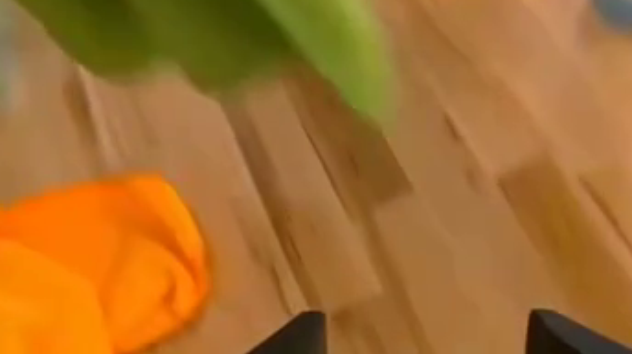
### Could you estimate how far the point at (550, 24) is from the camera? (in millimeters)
404 mm

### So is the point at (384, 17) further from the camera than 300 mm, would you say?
Yes

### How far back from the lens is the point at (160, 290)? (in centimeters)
35.7 cm

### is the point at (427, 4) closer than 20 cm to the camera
No

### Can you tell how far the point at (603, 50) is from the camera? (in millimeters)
383 mm

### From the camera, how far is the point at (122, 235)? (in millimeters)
389 mm

